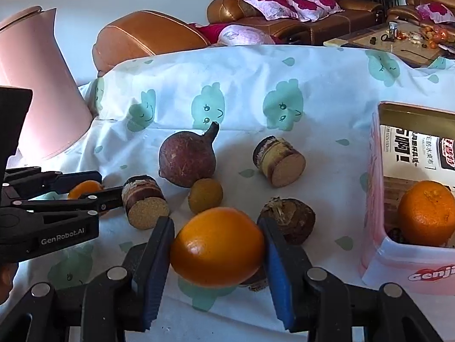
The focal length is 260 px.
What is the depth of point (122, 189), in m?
0.220
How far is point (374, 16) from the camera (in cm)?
242.9
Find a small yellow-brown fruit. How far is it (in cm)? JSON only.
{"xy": [205, 196], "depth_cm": 19.6}
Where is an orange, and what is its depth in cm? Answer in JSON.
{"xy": [217, 250], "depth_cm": 9.4}
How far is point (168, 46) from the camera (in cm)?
109.2
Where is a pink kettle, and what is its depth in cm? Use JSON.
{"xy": [19, 52], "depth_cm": 26.1}
